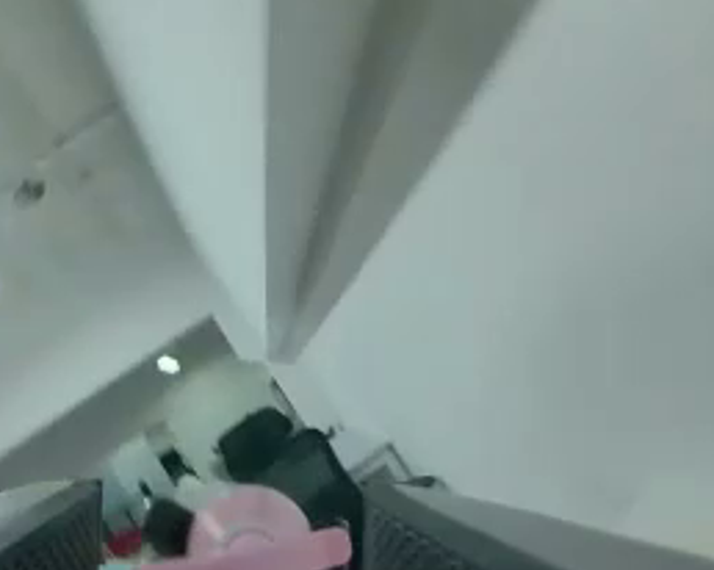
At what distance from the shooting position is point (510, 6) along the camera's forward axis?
350 mm

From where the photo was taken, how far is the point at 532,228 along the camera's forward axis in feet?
1.63

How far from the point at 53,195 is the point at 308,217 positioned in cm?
258.4

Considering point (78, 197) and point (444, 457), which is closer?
point (444, 457)

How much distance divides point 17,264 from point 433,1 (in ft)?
11.94

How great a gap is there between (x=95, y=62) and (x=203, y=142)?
65.29 inches

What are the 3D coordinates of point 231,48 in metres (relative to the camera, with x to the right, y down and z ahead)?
(-0.136, -0.288, 0.449)

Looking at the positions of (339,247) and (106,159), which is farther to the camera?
(106,159)

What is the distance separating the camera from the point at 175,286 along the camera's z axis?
3.50 metres

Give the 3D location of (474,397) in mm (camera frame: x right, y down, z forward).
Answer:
(249, 228, 883)

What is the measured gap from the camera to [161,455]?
604.9cm

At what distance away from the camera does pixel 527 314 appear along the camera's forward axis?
1.951ft

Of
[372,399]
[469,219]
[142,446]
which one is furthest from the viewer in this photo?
[142,446]

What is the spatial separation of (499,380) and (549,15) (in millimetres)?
587

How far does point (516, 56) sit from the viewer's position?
14.95 inches

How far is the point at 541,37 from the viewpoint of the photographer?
1.138 ft

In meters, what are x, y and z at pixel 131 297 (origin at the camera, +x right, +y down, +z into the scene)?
(-2.022, 0.113, 3.400)

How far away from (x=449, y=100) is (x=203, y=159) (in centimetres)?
66.9

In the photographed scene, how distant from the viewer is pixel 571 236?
17.95 inches

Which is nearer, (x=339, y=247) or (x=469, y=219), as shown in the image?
(x=469, y=219)

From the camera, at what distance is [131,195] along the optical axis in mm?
2931

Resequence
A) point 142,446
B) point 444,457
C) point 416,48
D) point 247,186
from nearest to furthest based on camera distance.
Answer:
point 416,48 < point 247,186 < point 444,457 < point 142,446

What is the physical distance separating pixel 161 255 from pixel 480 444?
336.5 cm
